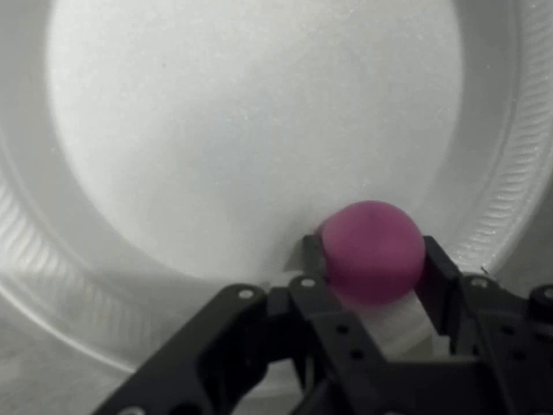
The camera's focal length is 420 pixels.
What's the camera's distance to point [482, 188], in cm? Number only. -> 17.8
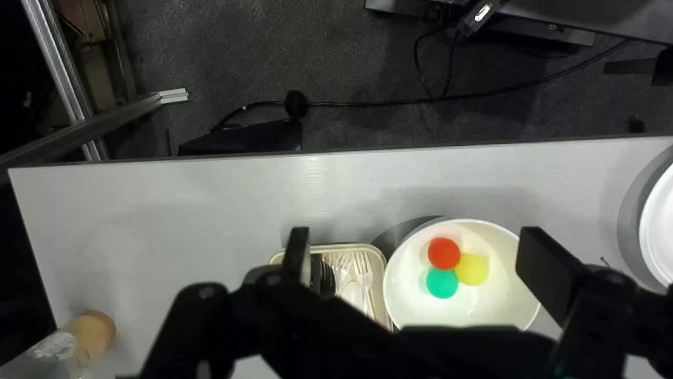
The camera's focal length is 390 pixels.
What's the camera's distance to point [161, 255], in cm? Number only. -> 57.0
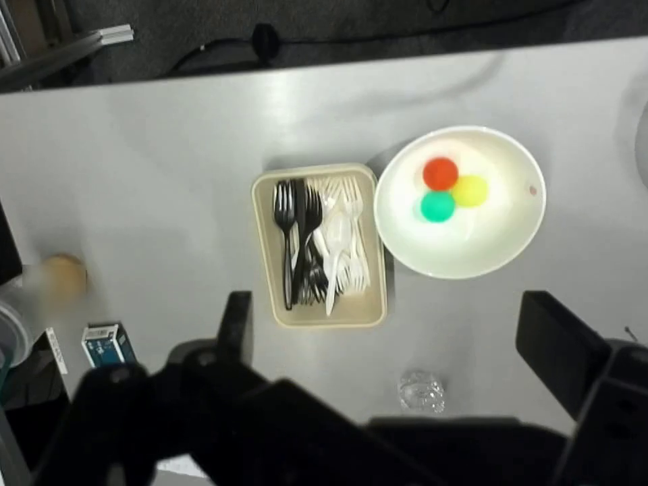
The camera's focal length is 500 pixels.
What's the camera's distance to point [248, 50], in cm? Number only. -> 130.8
